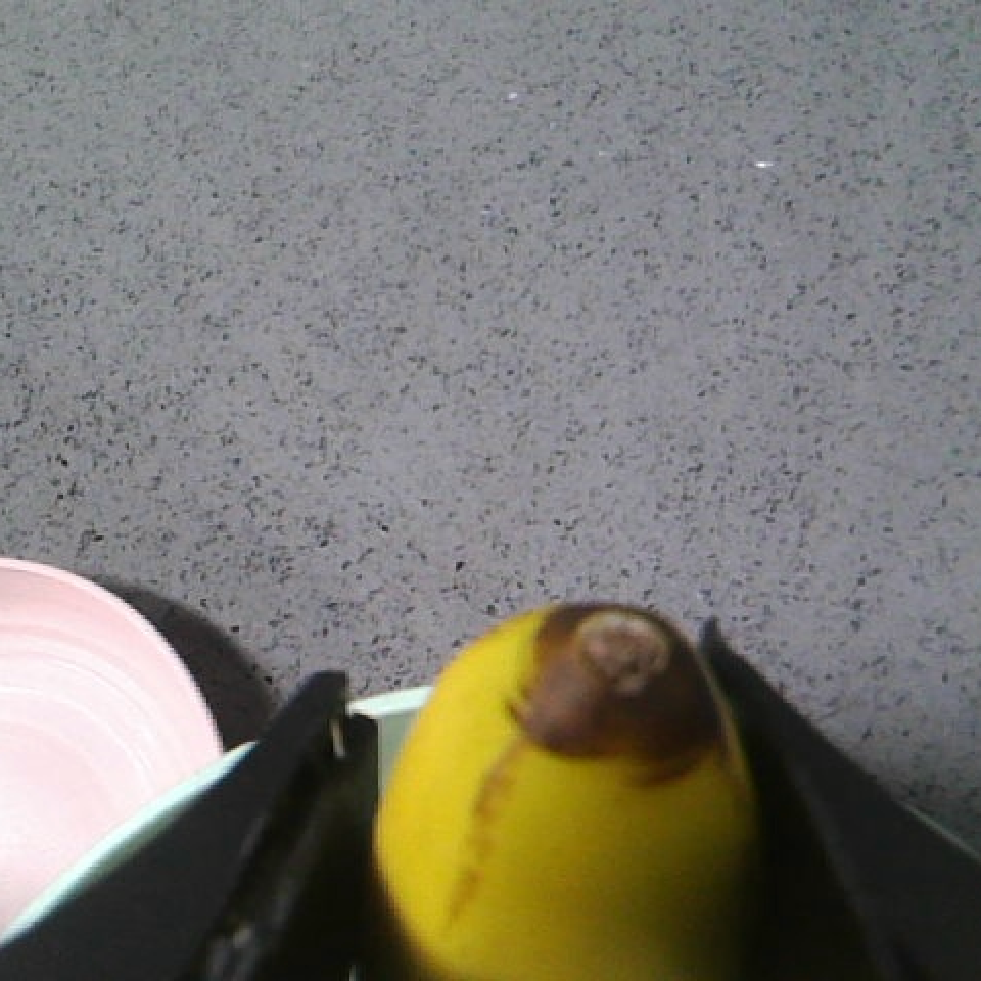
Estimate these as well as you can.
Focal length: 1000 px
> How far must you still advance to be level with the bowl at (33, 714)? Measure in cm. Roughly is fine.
14
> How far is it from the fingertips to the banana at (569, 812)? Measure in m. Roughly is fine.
0.04
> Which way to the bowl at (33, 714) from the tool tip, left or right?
left
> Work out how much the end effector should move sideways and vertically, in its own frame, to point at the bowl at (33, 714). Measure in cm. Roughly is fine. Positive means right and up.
(-13, -9)
